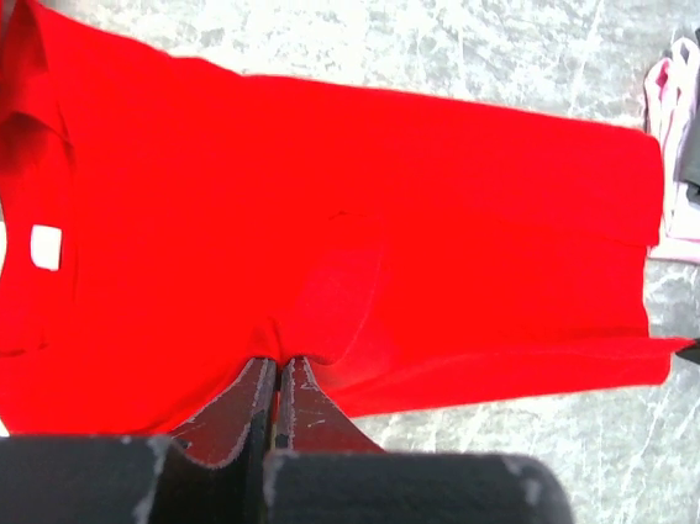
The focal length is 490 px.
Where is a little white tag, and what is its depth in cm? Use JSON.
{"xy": [46, 237], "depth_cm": 30.5}
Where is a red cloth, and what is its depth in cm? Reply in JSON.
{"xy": [441, 247], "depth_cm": 42.0}
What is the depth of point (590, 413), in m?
0.49
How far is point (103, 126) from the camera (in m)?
0.32
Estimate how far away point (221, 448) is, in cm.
7.4
